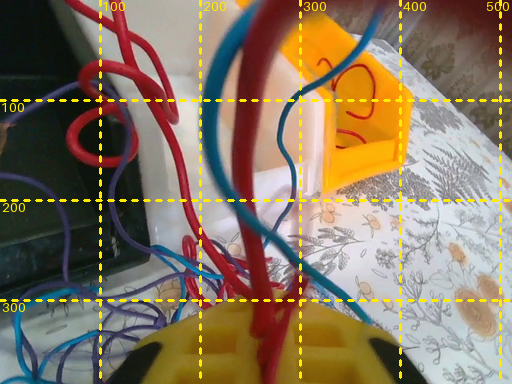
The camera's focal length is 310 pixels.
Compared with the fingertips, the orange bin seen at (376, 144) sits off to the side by 9.5 cm right.
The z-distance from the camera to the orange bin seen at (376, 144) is 25.8 cm.
